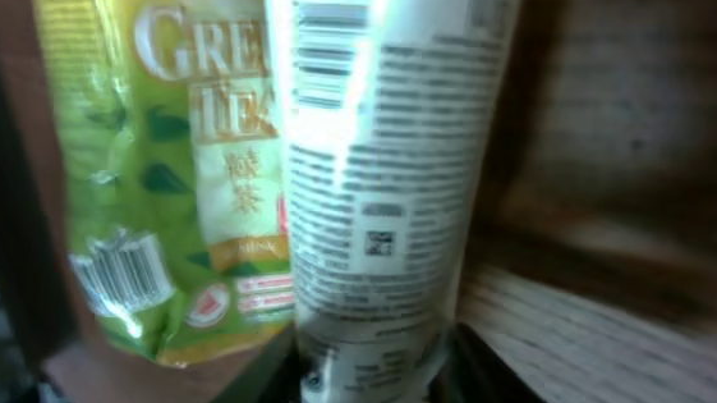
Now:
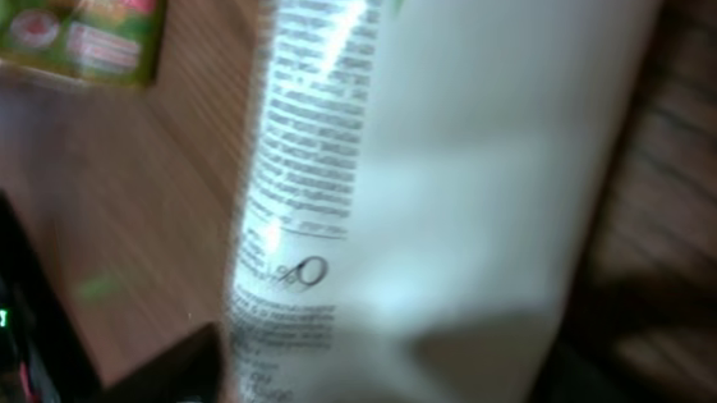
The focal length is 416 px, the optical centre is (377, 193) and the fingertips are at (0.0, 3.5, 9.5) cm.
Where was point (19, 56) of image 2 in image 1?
[201, 347]
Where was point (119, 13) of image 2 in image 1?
[280, 248]
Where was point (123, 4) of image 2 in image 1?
[281, 237]
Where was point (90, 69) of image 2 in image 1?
[269, 324]
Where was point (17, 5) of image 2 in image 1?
[191, 294]
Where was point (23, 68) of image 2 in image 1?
[209, 357]
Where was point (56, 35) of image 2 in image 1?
[228, 304]
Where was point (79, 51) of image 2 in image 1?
[254, 309]
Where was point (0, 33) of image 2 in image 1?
[180, 333]
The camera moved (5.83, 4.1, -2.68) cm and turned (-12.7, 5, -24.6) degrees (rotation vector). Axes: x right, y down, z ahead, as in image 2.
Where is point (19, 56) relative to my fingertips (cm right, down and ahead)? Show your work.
In image 1: (201, 347)
Lens distortion: small
Without the rotation = (201, 347) rotated by (12.7, -5, 24.6) degrees = (134, 162)
Parallax in x = 134 - 19 = 115 px
Pixels from centre = 134 - 377 = -243 px
Depth = (focal length * move right - pixels from centre * move ahead) / parallax = (416 * 5.83 - (-243) * (-2.68)) / 115 = (2425.28 - 651.24) / 115 = 1774.04 / 115 = 15.4 cm
Right of the camera ~ -13.4 cm
Down from the camera ~ -5.2 cm
Offset = (right, down, depth) - fingertips = (-13.4, -5.2, 15.4) - (0.0, 3.5, 9.5) = (-13.4, -8.7, 5.9) cm
If I closed now, would that point be between the fingertips? no
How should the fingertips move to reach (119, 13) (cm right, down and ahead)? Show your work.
In image 1: (280, 248)
Lens distortion: small
Without the rotation = (280, 248) rotated by (12.7, -5, 24.6) degrees = (246, 104)
Parallax in x = 246 - 119 = 127 px
Pixels from centre = 246 - 377 = -131 px
Depth = (focal length * move right - pixels from centre * move ahead) / parallax = (416 * 5.83 - (-131) * (-2.68)) / 127 = (2425.28 - 351.08) / 127 = 2074.2 / 127 = 16.3 cm
Right of the camera ~ -10.2 cm
Down from the camera ~ -7.2 cm
Offset = (right, down, depth) - fingertips = (-10.2, -7.2, 16.3) - (0.0, 3.5, 9.5) = (-10.2, -10.7, 6.8) cm
If I closed now, would that point be between the fingertips? no
